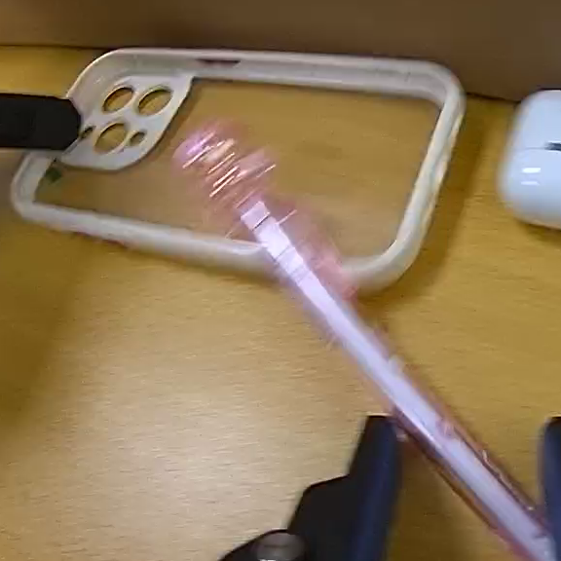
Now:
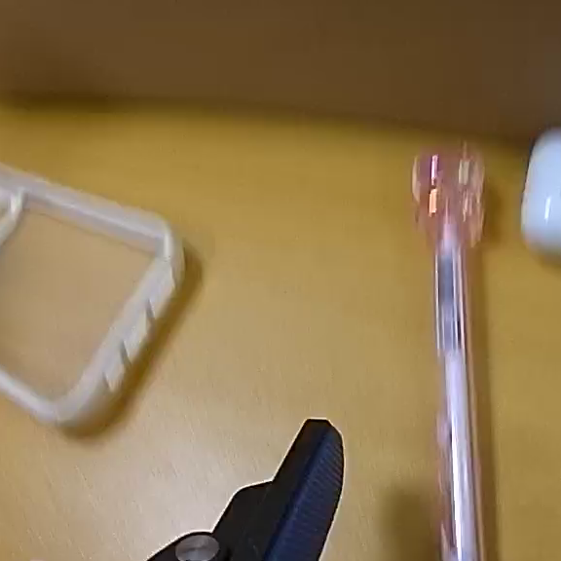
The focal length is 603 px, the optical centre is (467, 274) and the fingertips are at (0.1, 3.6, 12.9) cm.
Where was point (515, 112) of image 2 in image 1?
[518, 71]
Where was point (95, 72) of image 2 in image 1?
[90, 15]
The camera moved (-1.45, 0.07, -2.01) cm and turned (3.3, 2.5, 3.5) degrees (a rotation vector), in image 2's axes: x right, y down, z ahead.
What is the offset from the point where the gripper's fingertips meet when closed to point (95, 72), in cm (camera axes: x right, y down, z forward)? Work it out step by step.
Match in image 1: (90, 15)
Lens distortion: too large to triangulate
Depth by eye: about 20.9 cm
Right of the camera: about -15.7 cm
Down from the camera: about -8.5 cm
From the fingertips = (right, down, depth) - fingertips = (-15.7, -8.5, 20.9) - (0.1, 3.6, 12.9) = (-15.8, -12.1, 8.0) cm
Would the fingertips close on that exact spot? no
